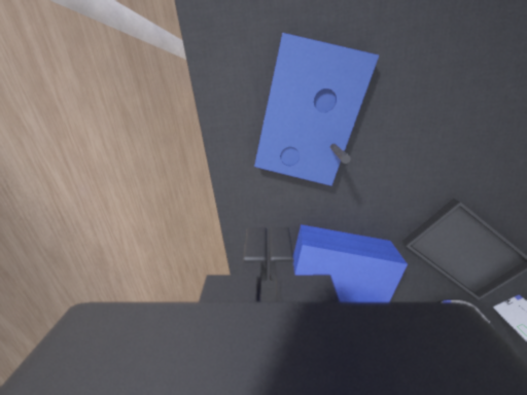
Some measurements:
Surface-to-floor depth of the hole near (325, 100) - 0.7 cm
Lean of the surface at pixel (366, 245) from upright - 0°
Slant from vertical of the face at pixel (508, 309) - 0°
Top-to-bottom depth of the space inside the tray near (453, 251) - 0.9 cm
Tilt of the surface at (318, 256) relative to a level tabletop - 0°
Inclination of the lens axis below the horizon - 67°
